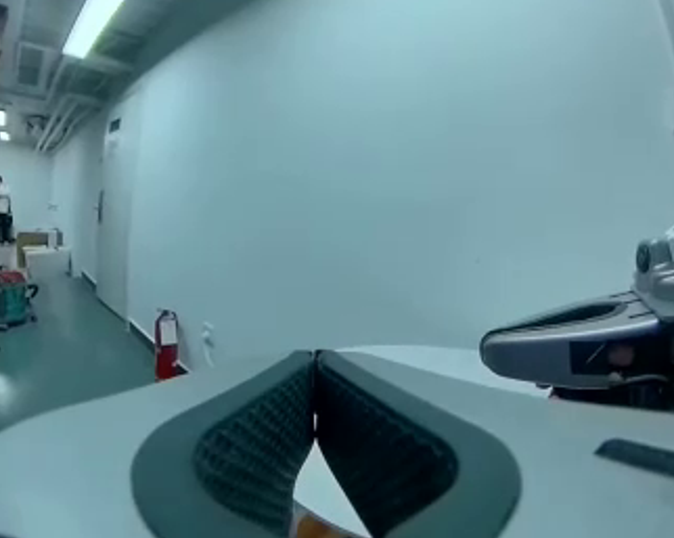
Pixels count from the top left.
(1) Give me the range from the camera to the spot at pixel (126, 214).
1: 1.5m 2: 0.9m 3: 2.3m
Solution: 3
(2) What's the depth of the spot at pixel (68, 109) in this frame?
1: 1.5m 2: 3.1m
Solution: 2
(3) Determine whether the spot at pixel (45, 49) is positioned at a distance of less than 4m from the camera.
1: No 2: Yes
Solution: 2
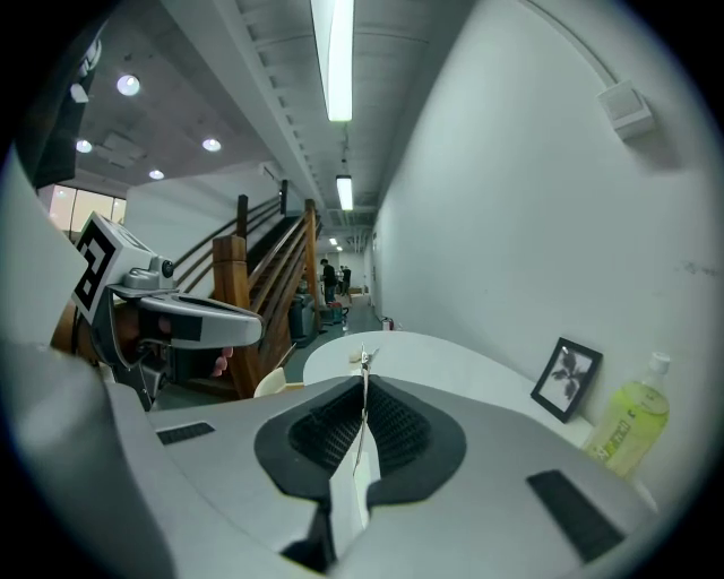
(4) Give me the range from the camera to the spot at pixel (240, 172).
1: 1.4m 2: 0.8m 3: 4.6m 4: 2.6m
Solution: 4
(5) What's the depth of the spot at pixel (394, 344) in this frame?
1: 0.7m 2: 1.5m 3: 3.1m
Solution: 1
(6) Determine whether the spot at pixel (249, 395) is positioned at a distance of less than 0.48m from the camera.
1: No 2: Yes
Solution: 1
